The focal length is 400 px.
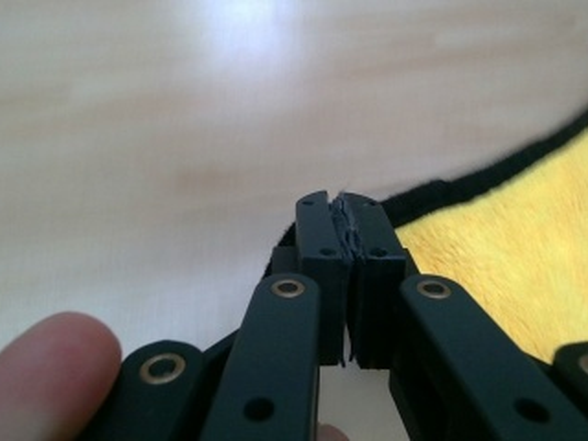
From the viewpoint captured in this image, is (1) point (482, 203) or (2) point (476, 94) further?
(2) point (476, 94)

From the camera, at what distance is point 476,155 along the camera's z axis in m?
0.178

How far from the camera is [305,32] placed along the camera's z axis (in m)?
0.201

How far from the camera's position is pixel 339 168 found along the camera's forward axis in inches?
6.46

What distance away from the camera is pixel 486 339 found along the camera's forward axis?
6.1 centimetres

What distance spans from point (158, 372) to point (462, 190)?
5.71 inches

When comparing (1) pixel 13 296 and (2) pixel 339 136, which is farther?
(2) pixel 339 136

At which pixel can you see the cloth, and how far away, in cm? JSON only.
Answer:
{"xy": [550, 239], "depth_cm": 16.2}

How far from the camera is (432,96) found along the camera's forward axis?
19.1 cm

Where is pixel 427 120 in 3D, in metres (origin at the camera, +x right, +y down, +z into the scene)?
(0.061, -0.046, 0.183)

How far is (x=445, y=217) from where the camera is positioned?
0.160 metres

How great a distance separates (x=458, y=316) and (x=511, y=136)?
152 mm

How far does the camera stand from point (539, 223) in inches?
6.48

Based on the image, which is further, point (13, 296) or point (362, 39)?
point (362, 39)

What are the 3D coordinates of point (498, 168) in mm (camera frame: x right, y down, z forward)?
(91, -23, 175)

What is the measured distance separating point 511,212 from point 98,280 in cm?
16.1

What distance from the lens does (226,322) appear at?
13.0cm

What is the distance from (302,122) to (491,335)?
0.130 m
